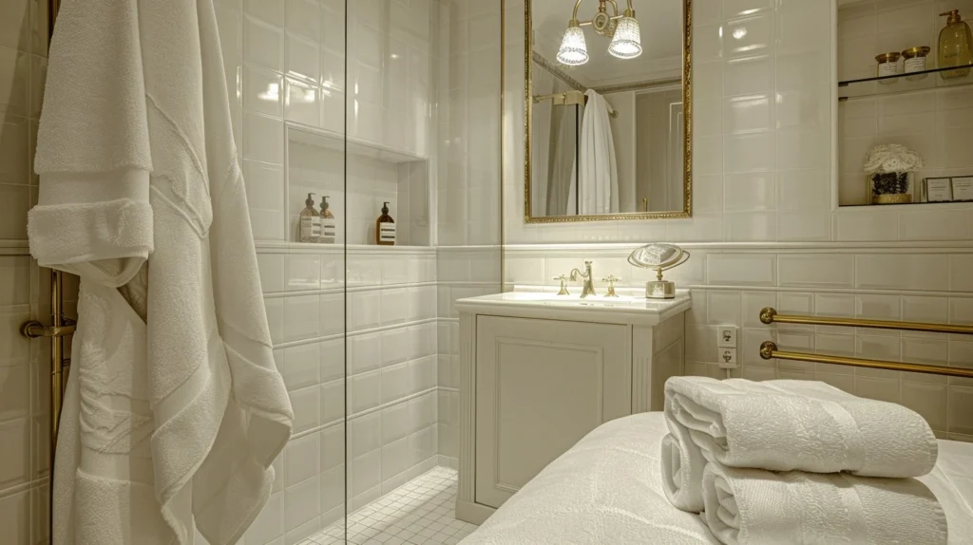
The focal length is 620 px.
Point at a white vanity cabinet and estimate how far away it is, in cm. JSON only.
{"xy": [552, 380], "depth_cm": 197.8}
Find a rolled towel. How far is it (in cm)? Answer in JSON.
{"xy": [800, 427], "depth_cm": 82.9}
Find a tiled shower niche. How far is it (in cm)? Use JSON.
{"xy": [356, 184], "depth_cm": 185.5}
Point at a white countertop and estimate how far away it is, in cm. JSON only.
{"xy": [577, 307], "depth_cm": 192.2}
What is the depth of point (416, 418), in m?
2.151
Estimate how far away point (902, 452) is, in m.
0.814
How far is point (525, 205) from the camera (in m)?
2.556
